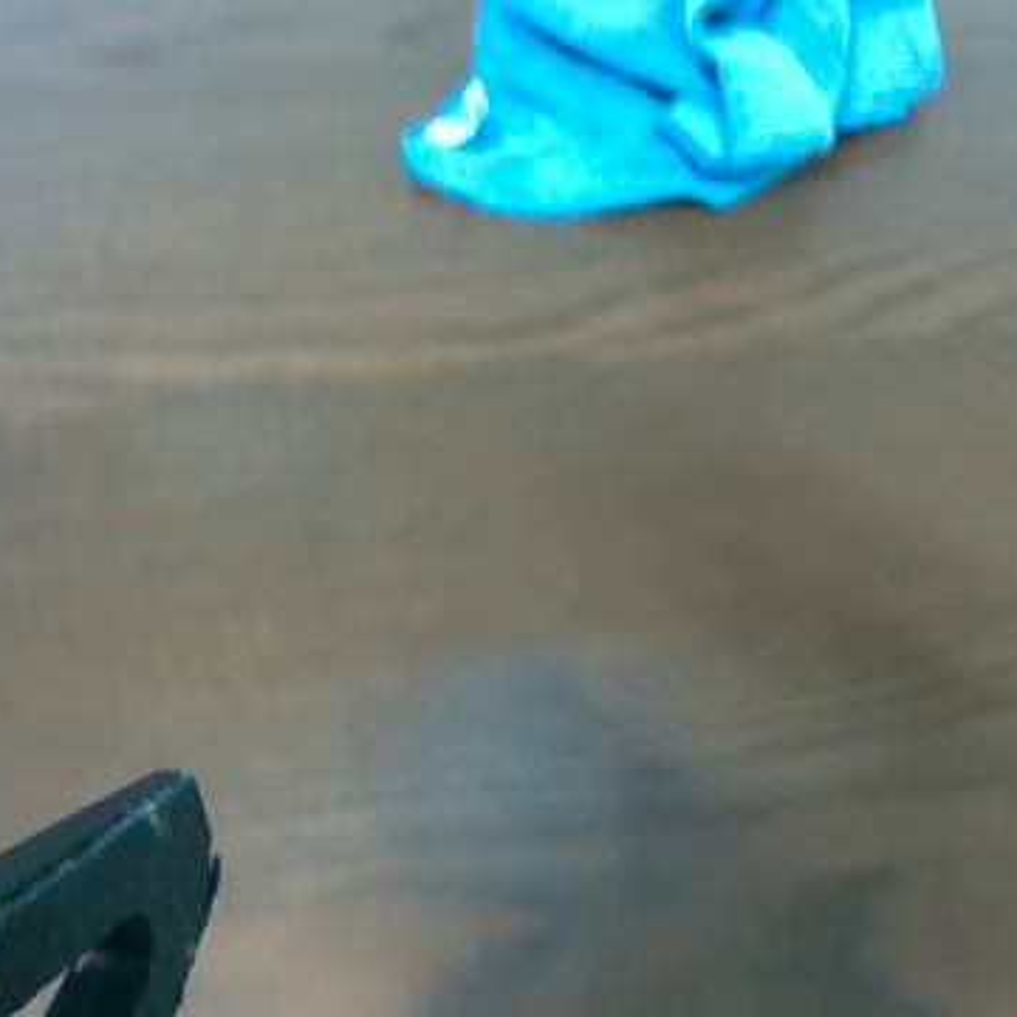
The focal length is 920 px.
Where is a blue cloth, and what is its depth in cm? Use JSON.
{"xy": [637, 103], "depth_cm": 37.9}
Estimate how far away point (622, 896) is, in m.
0.204
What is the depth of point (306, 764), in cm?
22.0
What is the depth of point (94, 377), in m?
0.298
